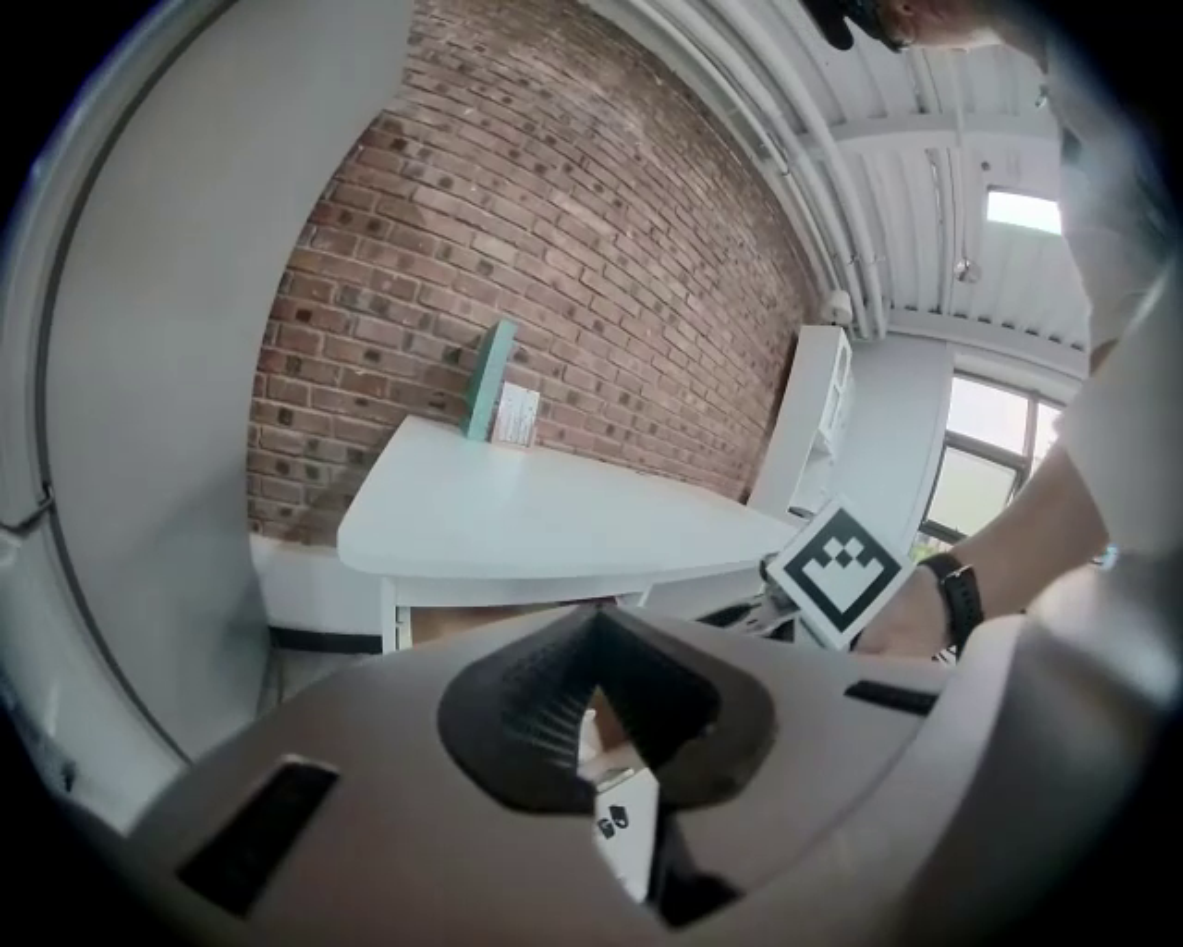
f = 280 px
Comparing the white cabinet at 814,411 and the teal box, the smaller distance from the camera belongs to the teal box.
